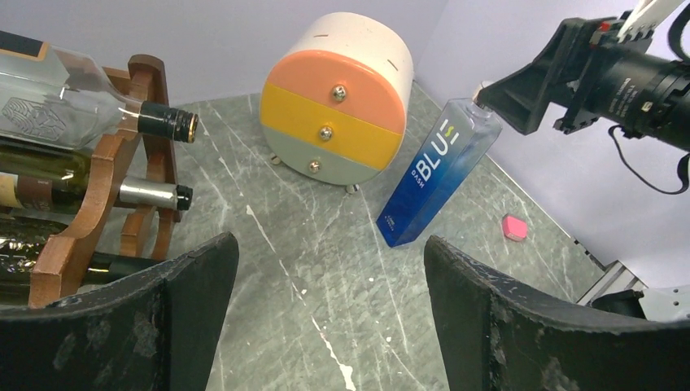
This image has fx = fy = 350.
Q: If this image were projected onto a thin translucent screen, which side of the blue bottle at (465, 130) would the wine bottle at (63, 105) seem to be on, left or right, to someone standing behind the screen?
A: right
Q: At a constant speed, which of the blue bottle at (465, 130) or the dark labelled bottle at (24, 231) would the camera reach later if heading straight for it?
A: the blue bottle
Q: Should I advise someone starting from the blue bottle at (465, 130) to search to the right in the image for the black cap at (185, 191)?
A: no
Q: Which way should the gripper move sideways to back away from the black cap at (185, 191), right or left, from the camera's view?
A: right
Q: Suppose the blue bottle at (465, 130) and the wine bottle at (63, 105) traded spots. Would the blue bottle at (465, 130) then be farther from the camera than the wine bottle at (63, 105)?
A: no
